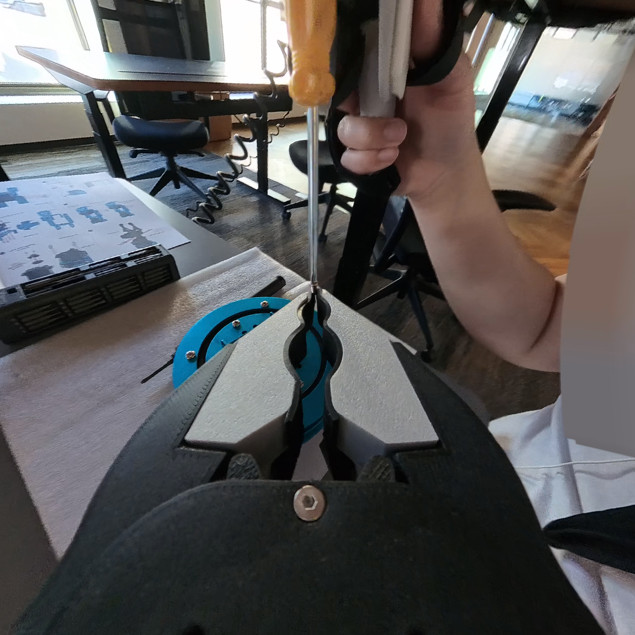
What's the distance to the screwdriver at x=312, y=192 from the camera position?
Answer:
11.9 centimetres
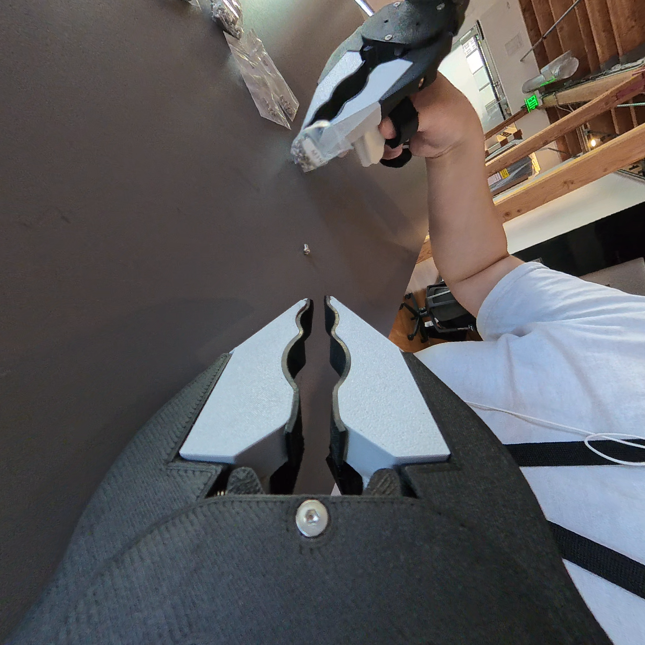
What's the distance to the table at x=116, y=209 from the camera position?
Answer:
11.2 centimetres
